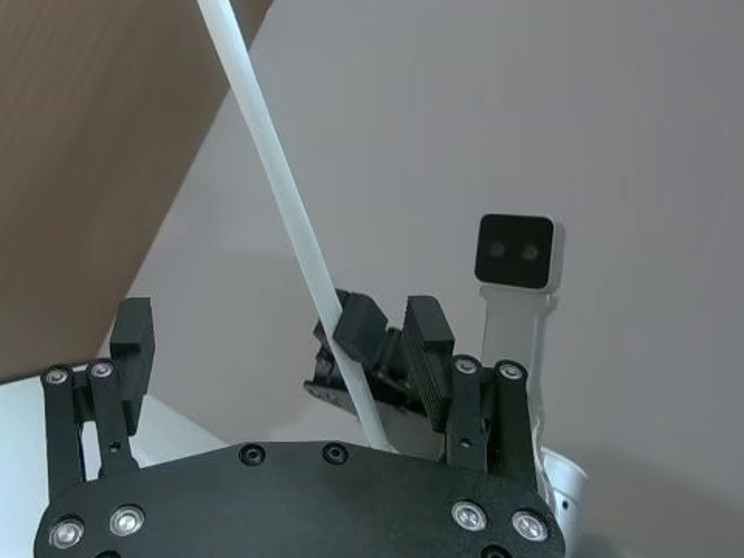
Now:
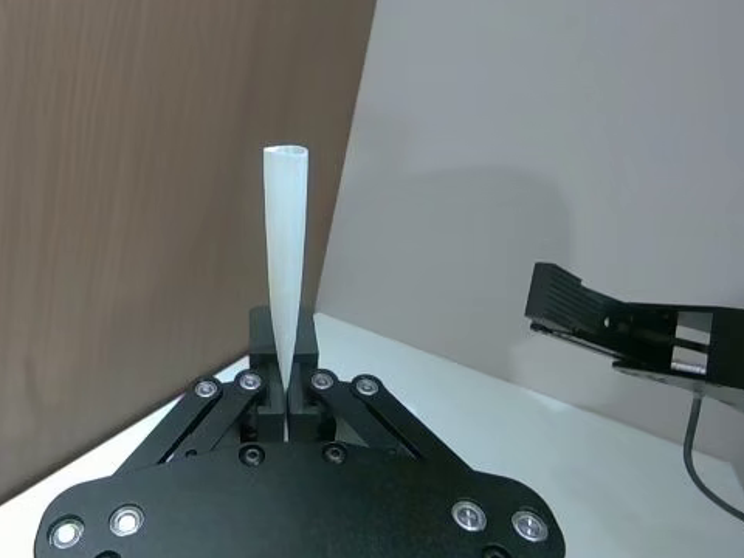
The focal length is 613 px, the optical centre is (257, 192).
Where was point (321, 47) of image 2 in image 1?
[166, 108]
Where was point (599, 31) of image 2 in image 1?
[399, 167]
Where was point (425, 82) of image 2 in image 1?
[252, 170]
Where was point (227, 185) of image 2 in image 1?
[37, 202]
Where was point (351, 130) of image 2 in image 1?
[175, 195]
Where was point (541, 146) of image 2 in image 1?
[334, 251]
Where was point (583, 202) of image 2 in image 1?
hidden
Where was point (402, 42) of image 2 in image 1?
[241, 129]
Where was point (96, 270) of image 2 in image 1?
out of view
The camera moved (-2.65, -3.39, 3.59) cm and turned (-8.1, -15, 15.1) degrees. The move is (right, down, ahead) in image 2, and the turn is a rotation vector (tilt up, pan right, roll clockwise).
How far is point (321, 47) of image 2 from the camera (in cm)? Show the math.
Same point in image 1: (166, 108)
Lens distortion: small
Without the rotation = (166, 108) rotated by (8.1, 15, -15.1) degrees = (295, 25)
Disparity in x = 295 - 321 = -26 px
Pixels from centre = 295 - 257 = 38 px
Depth = (focal length · move right - pixels from centre · move ahead) / disparity = (613 · (-2.65) - 38 · 3.59) / (-26) = (-1624.45 - 136.42) / (-26) = -1760.87 / (-26) = 67.7 cm
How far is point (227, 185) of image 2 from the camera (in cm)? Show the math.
Same point in image 1: (37, 202)
Lens distortion: small
Without the rotation = (37, 202) rotated by (8.1, 15, -15.1) degrees = (203, 151)
Disparity in y = 151 - 185 = -34 px
Pixels from centre = 151 - 192 = -41 px
Depth = (focal length · move down - pixels from centre · move ahead) / disparity = (613 · (-3.39) - (-41) · 3.59) / (-34) = (-2078.07 - (-147.19)) / (-34) = -1930.88 / (-34) = 56.8 cm
